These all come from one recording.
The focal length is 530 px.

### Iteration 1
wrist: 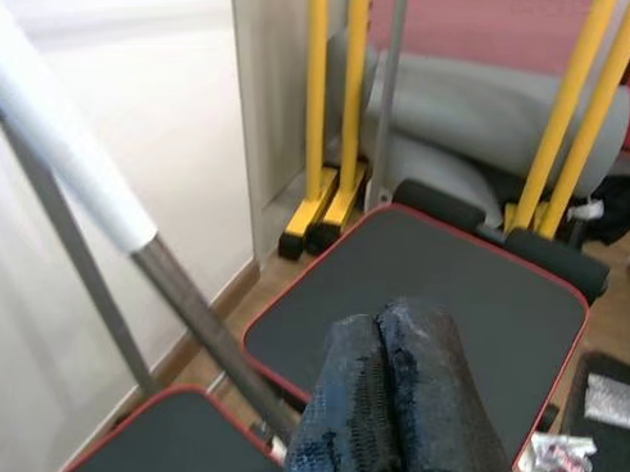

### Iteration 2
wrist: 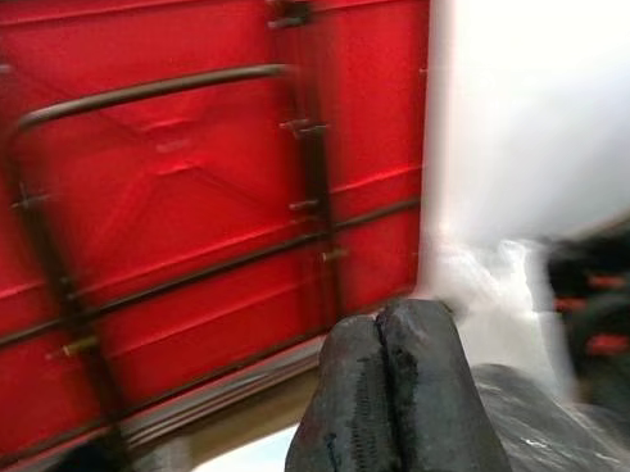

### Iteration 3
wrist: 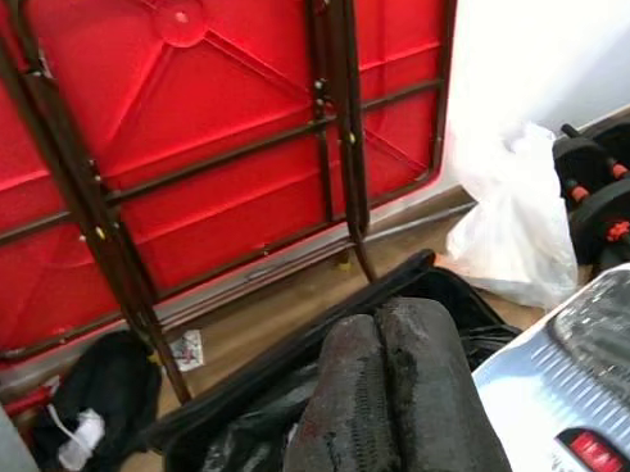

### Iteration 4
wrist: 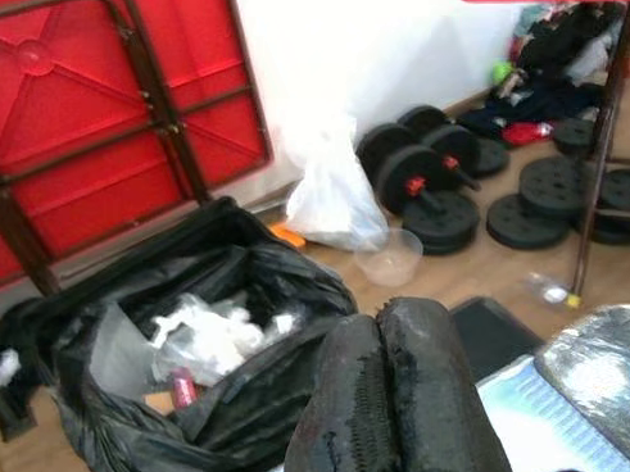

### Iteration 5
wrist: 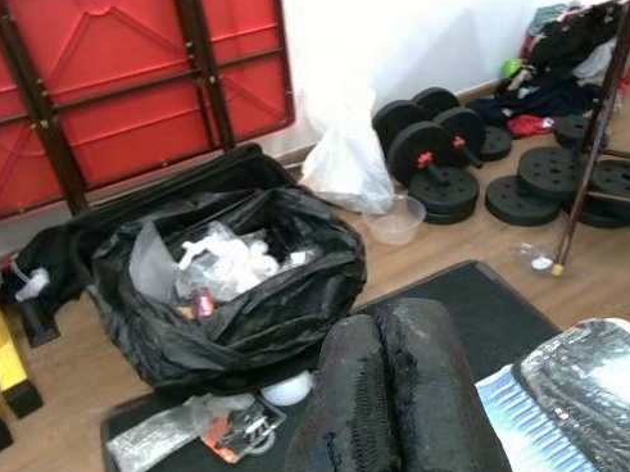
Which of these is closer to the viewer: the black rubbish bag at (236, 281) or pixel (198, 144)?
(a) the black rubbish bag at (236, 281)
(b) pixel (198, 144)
(a) the black rubbish bag at (236, 281)
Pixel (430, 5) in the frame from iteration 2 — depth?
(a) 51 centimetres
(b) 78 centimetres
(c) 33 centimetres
(b) 78 centimetres
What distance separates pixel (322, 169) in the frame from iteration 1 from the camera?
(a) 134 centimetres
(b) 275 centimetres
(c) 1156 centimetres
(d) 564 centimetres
(a) 134 centimetres
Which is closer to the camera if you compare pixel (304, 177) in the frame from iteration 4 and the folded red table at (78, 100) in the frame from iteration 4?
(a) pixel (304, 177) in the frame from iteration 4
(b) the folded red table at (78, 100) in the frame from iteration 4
(b) the folded red table at (78, 100) in the frame from iteration 4
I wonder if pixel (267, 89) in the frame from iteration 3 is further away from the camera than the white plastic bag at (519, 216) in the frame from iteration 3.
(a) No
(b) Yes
(a) No
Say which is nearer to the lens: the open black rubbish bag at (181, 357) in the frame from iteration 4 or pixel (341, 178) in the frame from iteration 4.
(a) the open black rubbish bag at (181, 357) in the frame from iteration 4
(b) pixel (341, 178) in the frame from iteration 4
(a) the open black rubbish bag at (181, 357) in the frame from iteration 4
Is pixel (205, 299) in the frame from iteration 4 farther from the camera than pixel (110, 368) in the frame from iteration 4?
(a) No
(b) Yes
(b) Yes
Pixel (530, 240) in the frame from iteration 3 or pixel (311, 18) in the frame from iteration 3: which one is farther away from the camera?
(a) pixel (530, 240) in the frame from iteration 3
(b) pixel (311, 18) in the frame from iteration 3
(a) pixel (530, 240) in the frame from iteration 3
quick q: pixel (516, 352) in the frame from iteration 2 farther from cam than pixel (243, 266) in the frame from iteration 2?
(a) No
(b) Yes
(b) Yes
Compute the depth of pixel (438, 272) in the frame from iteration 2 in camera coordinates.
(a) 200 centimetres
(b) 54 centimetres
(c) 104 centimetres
(c) 104 centimetres
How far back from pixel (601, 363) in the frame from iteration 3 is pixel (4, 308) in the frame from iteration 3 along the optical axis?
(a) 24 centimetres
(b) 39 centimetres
(b) 39 centimetres
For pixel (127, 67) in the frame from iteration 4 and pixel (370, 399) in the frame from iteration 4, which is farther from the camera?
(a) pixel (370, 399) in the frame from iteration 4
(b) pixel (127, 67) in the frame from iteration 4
(b) pixel (127, 67) in the frame from iteration 4
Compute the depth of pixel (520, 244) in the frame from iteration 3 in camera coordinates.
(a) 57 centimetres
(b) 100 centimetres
(b) 100 centimetres
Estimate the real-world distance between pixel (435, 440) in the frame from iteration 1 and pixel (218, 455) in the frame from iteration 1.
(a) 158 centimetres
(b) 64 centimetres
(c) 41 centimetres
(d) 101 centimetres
(c) 41 centimetres
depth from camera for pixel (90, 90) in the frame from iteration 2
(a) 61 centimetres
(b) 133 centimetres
(a) 61 centimetres
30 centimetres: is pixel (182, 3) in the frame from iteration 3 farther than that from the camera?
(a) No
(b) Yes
(b) Yes
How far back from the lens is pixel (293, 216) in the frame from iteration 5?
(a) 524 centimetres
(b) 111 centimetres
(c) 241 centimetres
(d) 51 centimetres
(b) 111 centimetres
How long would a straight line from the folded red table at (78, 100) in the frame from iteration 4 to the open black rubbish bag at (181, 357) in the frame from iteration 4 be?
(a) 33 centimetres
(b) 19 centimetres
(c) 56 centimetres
(c) 56 centimetres
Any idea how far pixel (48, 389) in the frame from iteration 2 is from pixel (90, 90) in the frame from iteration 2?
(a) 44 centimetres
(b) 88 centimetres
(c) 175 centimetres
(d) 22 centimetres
(a) 44 centimetres
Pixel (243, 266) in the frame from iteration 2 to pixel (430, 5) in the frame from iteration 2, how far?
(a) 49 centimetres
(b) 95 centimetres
(a) 49 centimetres
